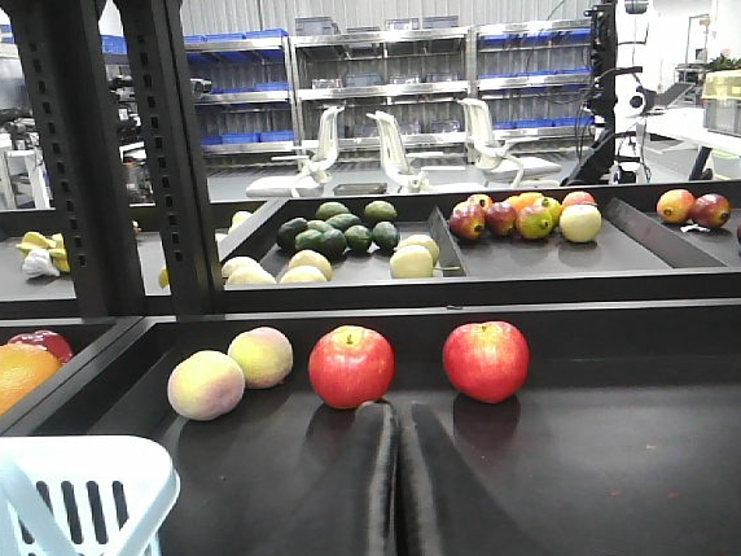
> As viewed from the wrist camera, by how much is the basket at 77,506 above or below the gripper's line? Roughly is fine.
Down 20 cm.
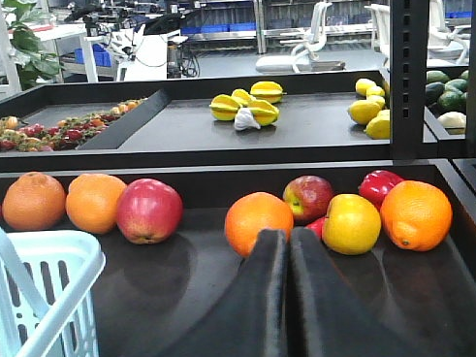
> As viewed from the wrist camera, by how much is the basket at 37,343 above or below the gripper's line? Roughly is fine.
Down 16 cm.
